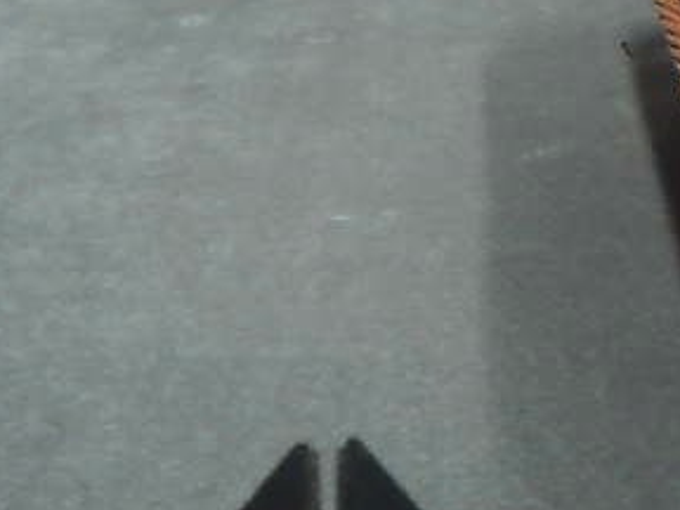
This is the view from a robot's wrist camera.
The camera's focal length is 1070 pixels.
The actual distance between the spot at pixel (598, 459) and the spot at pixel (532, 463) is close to 1.7cm.
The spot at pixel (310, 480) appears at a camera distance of 11.4cm.
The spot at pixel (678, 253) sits 33.9cm from the camera.
